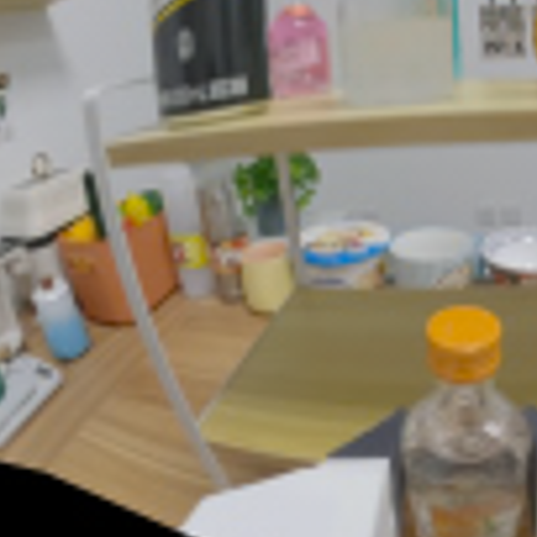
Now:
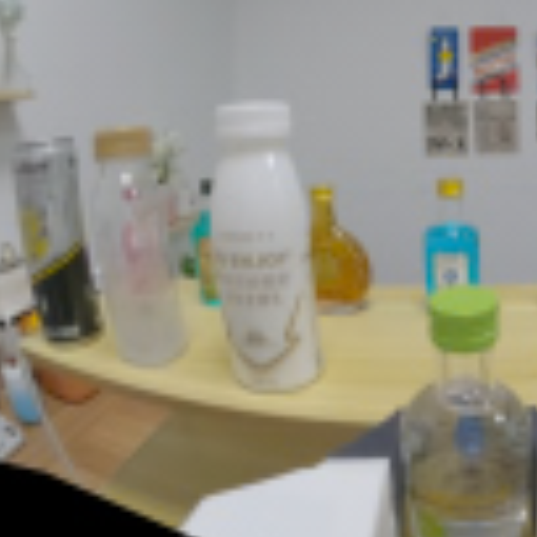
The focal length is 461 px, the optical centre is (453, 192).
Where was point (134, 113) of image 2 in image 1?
hidden
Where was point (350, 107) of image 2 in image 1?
hidden
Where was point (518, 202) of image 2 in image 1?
out of view
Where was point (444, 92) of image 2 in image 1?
out of view
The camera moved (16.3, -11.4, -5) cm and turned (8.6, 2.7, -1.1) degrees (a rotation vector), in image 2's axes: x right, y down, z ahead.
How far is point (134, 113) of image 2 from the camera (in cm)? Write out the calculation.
Match in image 1: hidden, so can't triangulate
Depth ≈ 127.3 cm
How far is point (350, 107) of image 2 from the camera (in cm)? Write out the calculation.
Match in image 1: hidden, so can't triangulate
Depth ≈ 199.5 cm
